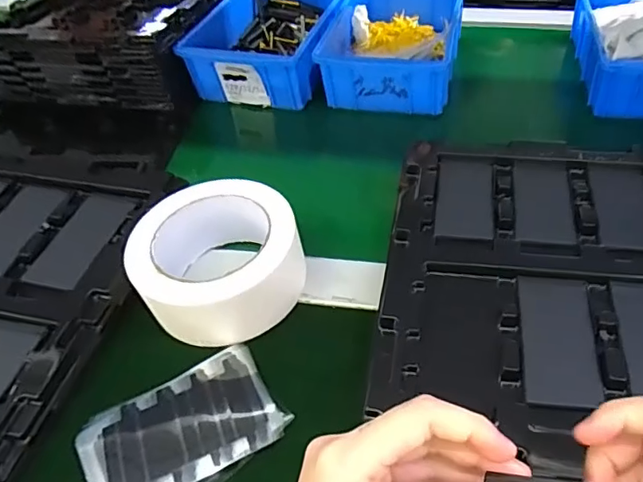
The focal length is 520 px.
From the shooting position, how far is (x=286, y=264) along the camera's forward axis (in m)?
0.363

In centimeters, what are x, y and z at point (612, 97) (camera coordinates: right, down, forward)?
(28.4, -14.0, 46.5)

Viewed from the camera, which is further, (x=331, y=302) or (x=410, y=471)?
(x=331, y=302)

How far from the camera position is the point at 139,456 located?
32.8cm

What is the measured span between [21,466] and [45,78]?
41.7 cm

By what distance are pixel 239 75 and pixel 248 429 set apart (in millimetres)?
380

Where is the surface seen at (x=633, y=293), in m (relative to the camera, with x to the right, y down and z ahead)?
(0.205, 0.035, 0.313)

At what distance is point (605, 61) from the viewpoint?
0.452 meters

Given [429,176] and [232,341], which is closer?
[232,341]

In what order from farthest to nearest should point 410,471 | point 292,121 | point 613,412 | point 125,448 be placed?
point 292,121 → point 125,448 → point 410,471 → point 613,412

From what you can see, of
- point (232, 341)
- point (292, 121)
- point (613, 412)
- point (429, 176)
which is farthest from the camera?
point (292, 121)

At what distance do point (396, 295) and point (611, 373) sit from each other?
139 mm

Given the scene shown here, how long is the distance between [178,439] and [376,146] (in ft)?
1.179

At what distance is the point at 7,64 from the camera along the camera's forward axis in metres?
0.612

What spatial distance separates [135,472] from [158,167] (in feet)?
0.961

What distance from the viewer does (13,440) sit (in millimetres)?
346

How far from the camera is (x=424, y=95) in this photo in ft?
1.678

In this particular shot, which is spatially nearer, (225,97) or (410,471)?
(410,471)

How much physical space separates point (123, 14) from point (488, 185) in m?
0.465

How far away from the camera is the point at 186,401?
0.347 meters

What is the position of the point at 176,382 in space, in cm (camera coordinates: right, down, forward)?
(-9.2, 9.2, 35.8)

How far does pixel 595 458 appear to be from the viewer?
0.212 m

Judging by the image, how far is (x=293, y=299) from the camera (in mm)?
385
